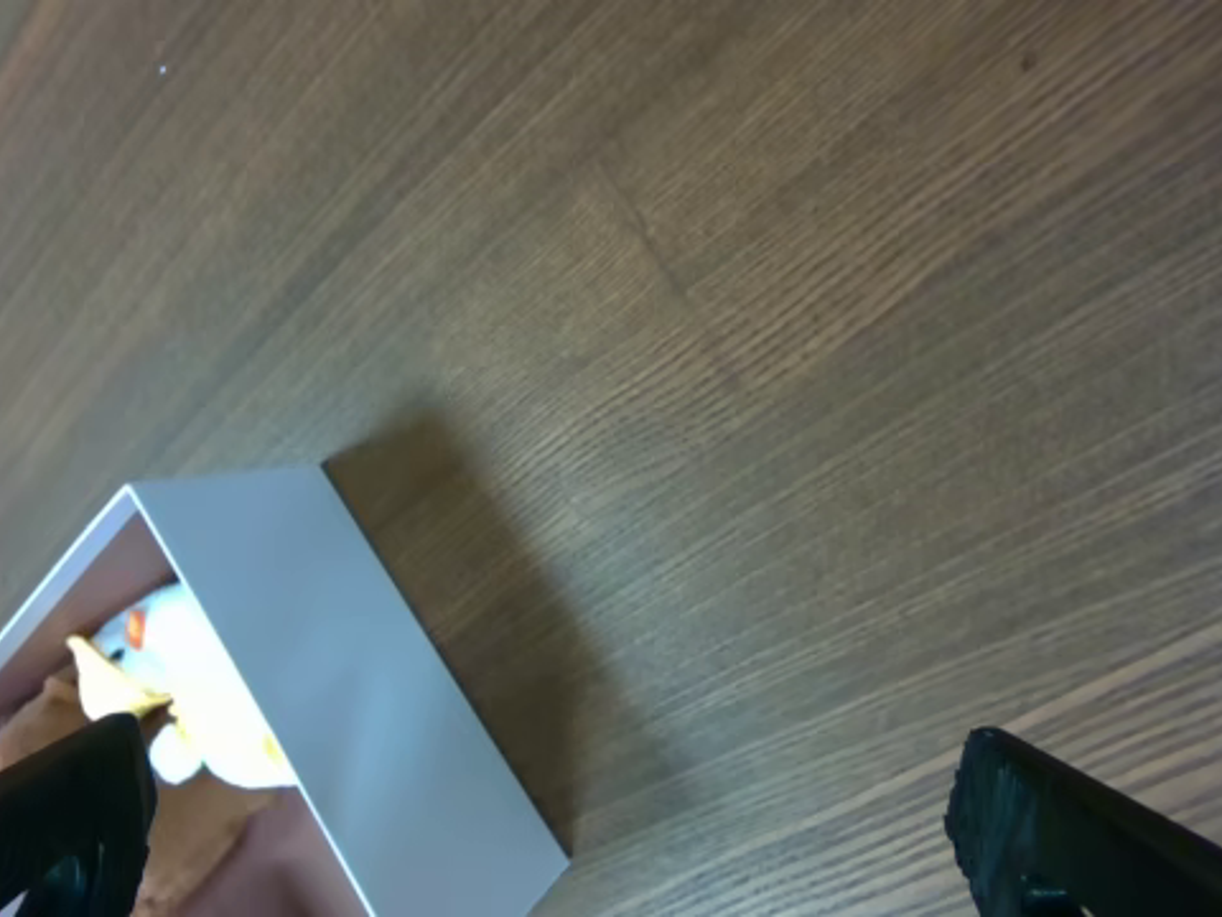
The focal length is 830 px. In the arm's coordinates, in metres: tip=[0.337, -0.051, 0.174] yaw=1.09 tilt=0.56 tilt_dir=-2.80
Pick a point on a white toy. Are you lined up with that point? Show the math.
White toy: at (151, 661)
Where the gripper would land: (810, 534)
Error right in the image ≈ -0.230 m
Error up in the image ≈ -0.056 m
Image right, in the arm's axes = (cos(yaw), sin(yaw)) = (cos(1.09), sin(1.09)) = (0.462, 0.887)
Image up, in the arm's axes = (-sin(yaw), cos(yaw)) = (-0.887, 0.462)
Move = error right · image right + error up · image up = -0.230 · (0.462, 0.887) + (-0.056) · (-0.887, 0.462) = (-0.057, -0.230) m
New position = tip + move = (0.337, -0.051) + (-0.057, -0.230) = (0.280, -0.281) m
Distance to move = √((-0.057)² + (-0.230)²) = 0.237 m
Lined up (within 0.02 m)? 0.237 ≥ 0.02, so no
